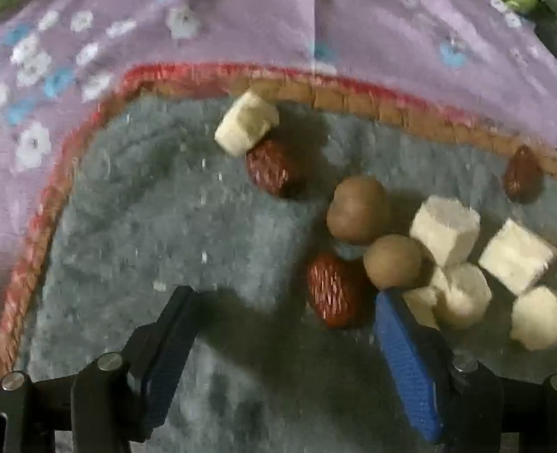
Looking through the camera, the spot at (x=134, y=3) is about 0.185 metres away.
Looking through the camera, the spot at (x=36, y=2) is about 0.183 metres away.
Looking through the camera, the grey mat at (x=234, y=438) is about 0.105 metres away.
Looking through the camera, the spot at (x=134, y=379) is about 0.070 metres away.
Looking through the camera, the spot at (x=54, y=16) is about 0.178 metres away.
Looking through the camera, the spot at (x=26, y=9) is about 0.180 metres away.
